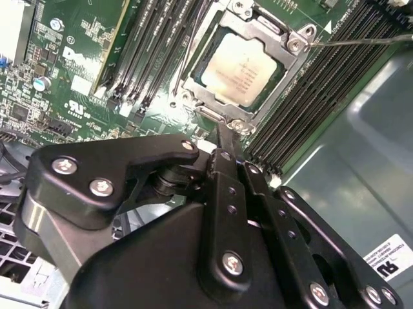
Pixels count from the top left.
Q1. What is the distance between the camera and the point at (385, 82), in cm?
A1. 18.7

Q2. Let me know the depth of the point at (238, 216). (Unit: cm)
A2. 8.1

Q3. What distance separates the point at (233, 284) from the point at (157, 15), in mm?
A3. 168

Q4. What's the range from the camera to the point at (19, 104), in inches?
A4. 7.8

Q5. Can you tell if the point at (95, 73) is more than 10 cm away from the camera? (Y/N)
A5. Y.

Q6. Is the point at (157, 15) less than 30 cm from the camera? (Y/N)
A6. Y.

